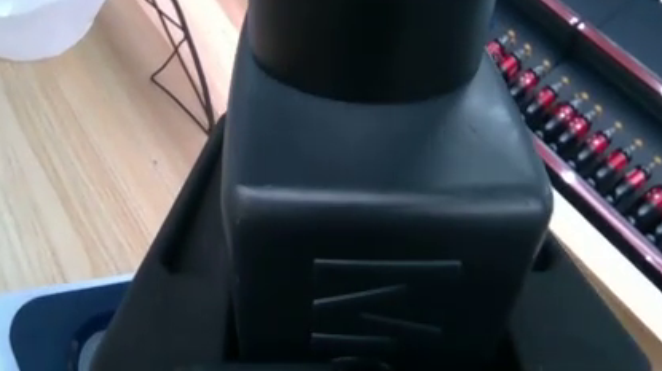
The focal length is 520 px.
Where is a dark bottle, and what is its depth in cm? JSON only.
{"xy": [634, 179], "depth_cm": 154.6}
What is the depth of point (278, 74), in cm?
6.3
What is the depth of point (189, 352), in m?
0.067
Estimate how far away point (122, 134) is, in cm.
34.3
